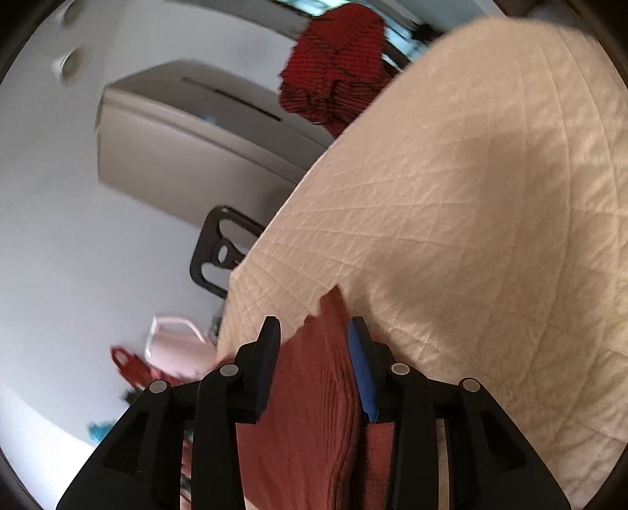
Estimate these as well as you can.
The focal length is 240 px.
depth diff the spot at pixel (407, 128) - the spot at pixel (320, 385): 5.0 cm
depth reading for the spot at pixel (303, 57): 52.4 cm
farther target (the spot at pixel (214, 393), the spot at pixel (209, 226)): the spot at pixel (209, 226)
the spot at pixel (371, 389) depth (from camera): 7.4 cm
